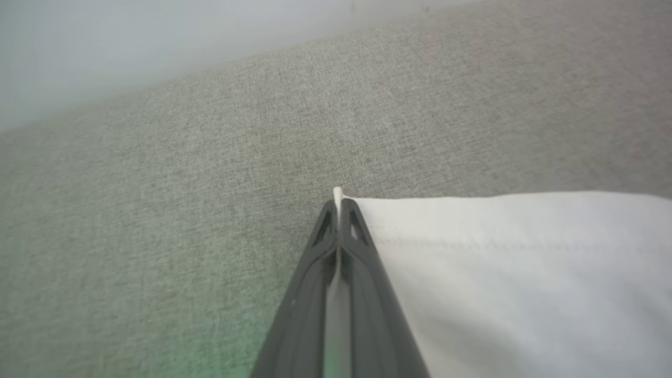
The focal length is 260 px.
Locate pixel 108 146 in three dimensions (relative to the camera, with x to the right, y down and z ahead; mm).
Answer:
(-110, -26, 116)

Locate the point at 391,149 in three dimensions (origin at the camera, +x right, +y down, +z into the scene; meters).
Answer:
(0.022, -0.021, 0.102)

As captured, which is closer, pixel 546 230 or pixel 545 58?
pixel 546 230

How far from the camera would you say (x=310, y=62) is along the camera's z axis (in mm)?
129

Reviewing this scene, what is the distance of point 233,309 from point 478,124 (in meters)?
0.12

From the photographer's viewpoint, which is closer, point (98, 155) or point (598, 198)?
point (598, 198)

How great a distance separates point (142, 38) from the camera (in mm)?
231

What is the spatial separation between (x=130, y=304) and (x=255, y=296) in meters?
0.05

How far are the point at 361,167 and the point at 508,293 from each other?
0.07 metres

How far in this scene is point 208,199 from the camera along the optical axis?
99 mm

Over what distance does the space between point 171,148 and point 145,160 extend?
13 mm

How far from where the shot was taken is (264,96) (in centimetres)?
12.1

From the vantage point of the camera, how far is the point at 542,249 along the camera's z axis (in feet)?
0.28

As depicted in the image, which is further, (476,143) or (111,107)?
(111,107)

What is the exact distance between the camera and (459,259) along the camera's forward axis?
0.09 meters

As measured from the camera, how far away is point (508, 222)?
0.09 meters

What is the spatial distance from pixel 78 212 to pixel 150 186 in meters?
0.03

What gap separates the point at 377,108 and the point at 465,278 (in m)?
0.08

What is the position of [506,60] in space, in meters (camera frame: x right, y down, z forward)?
(0.082, -0.068, 0.119)

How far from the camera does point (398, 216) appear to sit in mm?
95

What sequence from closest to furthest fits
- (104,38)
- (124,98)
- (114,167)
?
(114,167)
(124,98)
(104,38)

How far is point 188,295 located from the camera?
8.5 cm

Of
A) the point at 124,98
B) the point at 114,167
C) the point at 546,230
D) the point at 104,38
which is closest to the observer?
the point at 546,230
